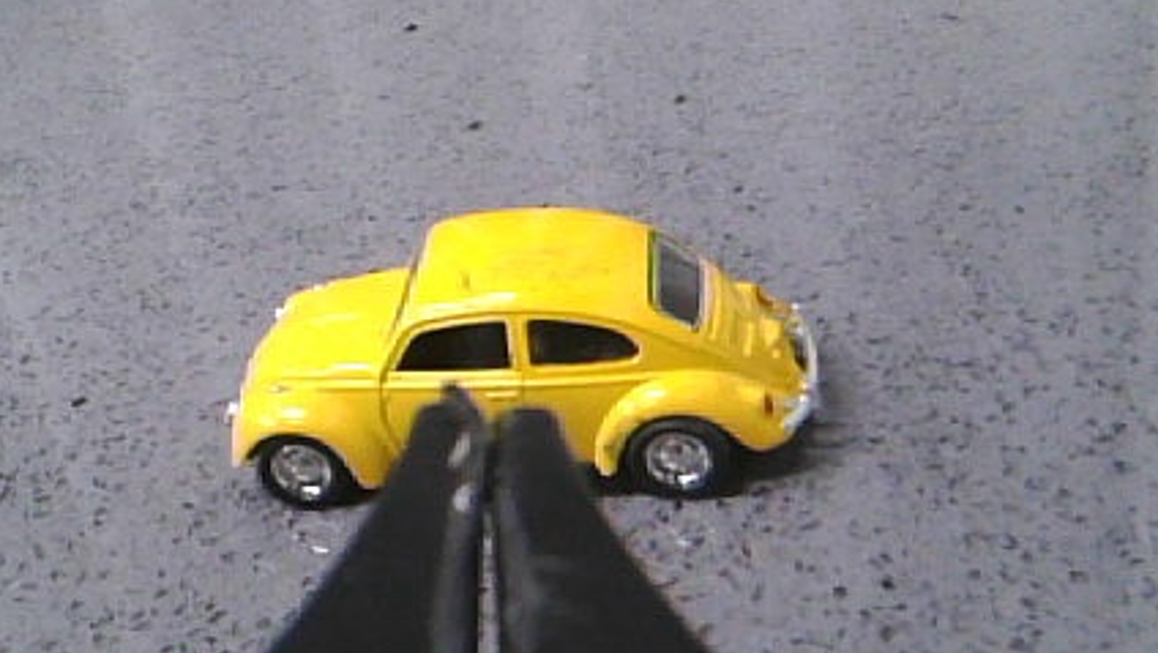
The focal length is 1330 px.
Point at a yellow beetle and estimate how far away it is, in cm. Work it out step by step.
Position in the image: (670, 367)
Opposite edges: (252, 362), (812, 346)
Size in pixels = √((812 - 252)² + (362 - 346)²) = 560 px
Real size ≈ 10.4 cm
Depth = focal length × real size / size in pixels = 1330 × 10.4 / 560 = 24.7 cm
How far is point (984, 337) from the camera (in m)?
0.261
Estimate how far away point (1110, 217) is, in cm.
29.3
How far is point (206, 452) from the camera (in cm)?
26.8
